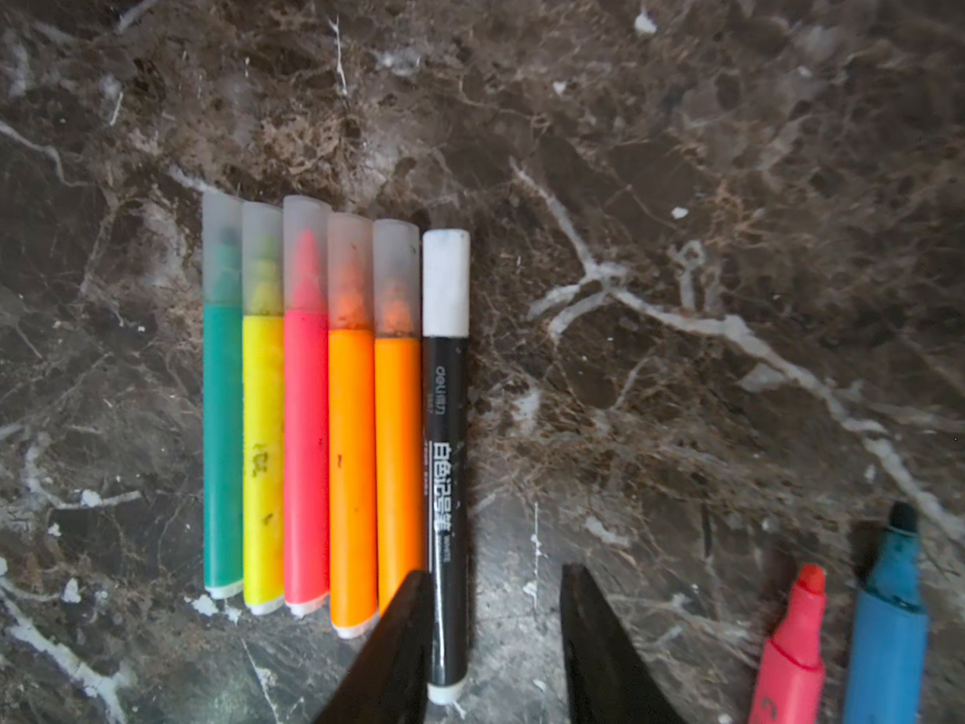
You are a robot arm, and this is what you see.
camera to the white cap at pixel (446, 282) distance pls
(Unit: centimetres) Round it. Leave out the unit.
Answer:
13
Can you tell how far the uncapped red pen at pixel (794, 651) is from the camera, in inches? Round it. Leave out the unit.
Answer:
5
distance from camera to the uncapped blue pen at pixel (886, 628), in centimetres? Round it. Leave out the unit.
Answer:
12
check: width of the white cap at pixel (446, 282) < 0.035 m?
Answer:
yes
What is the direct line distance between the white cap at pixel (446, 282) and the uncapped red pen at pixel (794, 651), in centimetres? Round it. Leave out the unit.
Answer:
15
